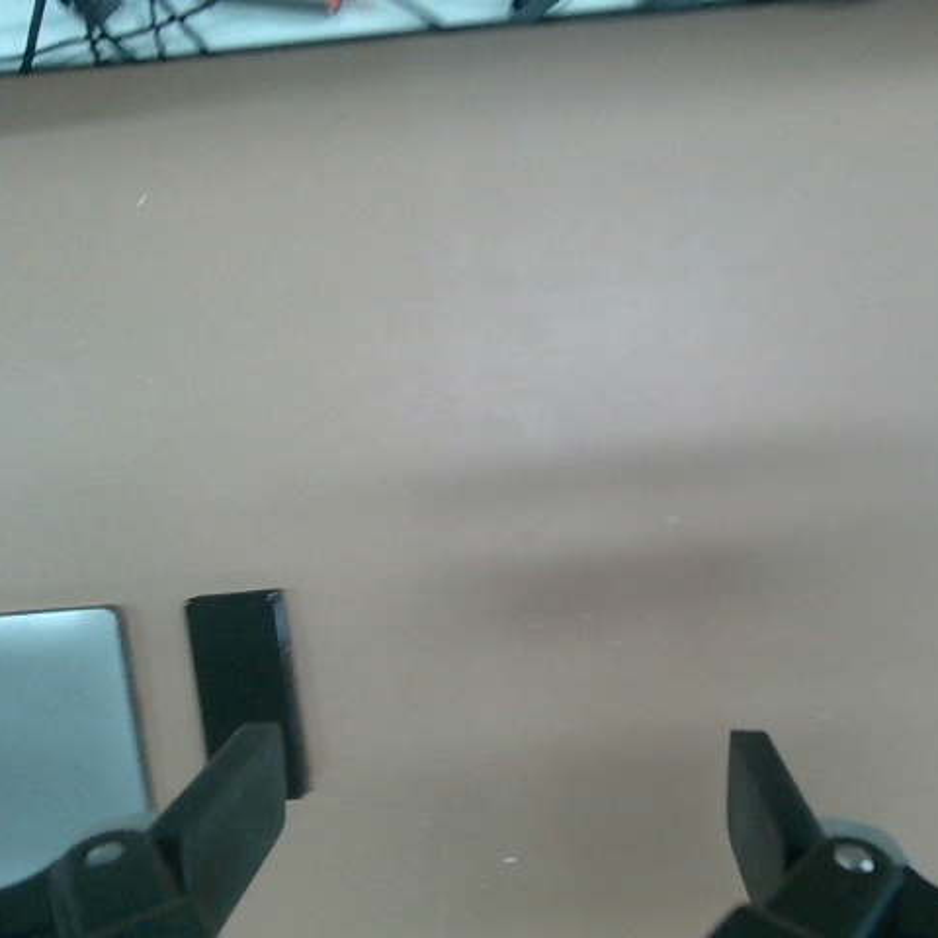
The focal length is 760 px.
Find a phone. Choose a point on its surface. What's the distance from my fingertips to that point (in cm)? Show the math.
Where the fingertips would meet: at (514, 747), depth ≈ 16.4 cm
Phone: at (239, 630), depth ≈ 55.4 cm
Ahead = object depth − fingertip depth = 55.4 − 16.4 = 39.0 cm
Right of the fingertips ≈ -22.8 cm
Down from the fingertips ≈ 5.7 cm
Total distance = √(ahead² + right² + down²) = √(39.0² + (-22.8)² + 5.7²) = 45.5 cm
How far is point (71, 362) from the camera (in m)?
0.543
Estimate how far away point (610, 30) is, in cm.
50.7
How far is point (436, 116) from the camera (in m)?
0.517
